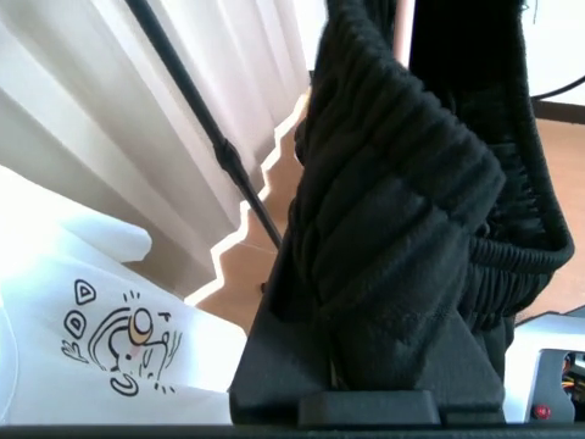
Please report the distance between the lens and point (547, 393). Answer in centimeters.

I'd estimate 82.5cm.

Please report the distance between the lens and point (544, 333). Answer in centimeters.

I'd estimate 88.6cm.

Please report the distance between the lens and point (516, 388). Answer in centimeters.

I'd estimate 84.7cm.

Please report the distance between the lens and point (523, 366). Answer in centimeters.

I'd estimate 86.6cm.

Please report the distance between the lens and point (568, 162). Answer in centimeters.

I'd estimate 133.4cm.

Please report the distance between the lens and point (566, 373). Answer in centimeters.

I'd estimate 86.4cm.

